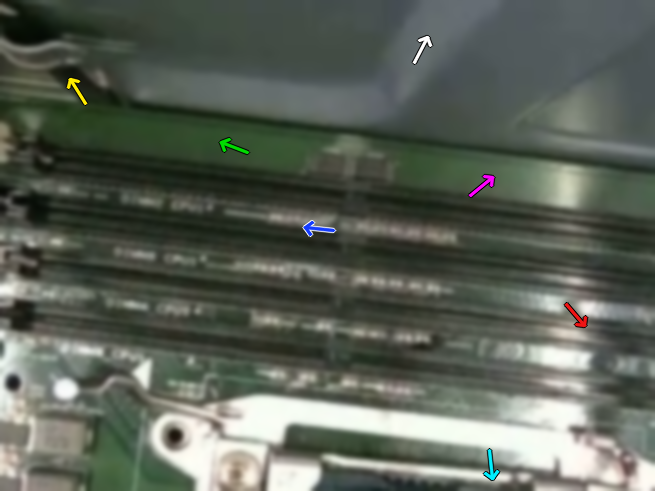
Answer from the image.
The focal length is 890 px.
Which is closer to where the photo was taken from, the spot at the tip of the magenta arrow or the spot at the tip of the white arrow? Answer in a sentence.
The spot at the tip of the white arrow is in front.
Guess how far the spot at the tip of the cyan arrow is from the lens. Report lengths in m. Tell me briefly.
Roughly 0.172 metres.
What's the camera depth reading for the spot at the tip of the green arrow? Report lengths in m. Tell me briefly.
About 0.176 metres from the camera.
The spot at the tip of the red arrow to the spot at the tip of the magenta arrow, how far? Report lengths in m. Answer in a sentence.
The distance is about 0.034 metres.
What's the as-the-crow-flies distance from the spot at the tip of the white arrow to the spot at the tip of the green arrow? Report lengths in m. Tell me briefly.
0.054 metres or so.
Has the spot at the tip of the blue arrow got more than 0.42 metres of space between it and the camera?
no
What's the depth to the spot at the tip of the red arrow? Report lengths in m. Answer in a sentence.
It's 0.180 metres away.
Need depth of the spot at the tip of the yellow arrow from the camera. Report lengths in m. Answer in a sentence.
The spot at the tip of the yellow arrow sits about 0.168 metres away.
